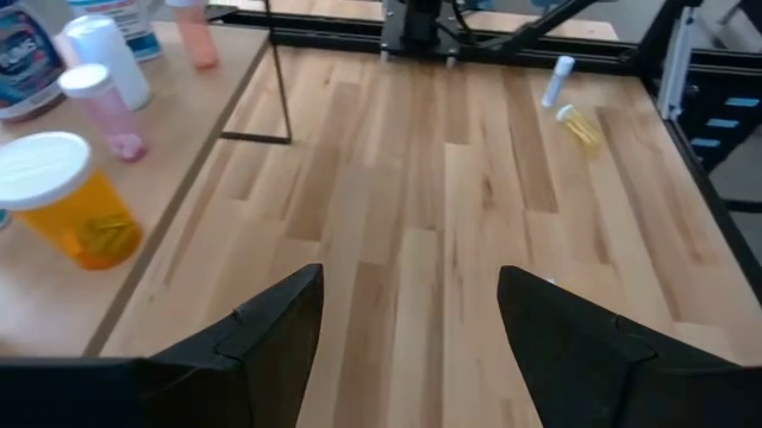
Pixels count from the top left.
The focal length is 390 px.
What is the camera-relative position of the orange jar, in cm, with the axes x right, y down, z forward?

(-14.6, -1.0, 17.2)

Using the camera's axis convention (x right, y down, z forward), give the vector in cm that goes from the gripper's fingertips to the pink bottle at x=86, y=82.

(-18.5, -9.8, 11.4)

